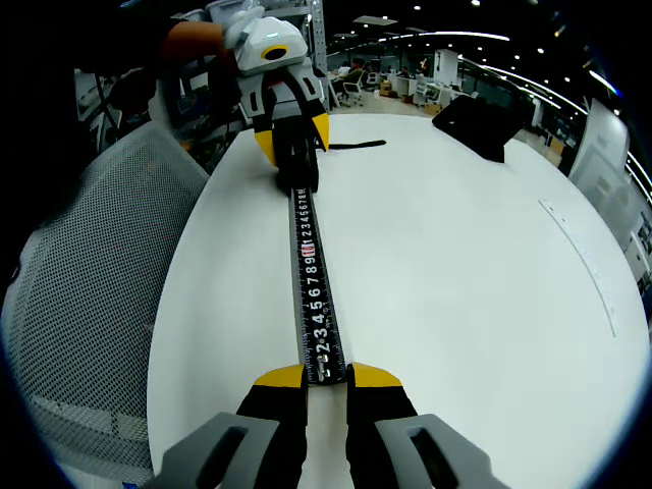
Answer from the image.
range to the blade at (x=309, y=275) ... 16 cm.
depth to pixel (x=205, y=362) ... 13 cm.
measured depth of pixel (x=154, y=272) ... 20 cm.
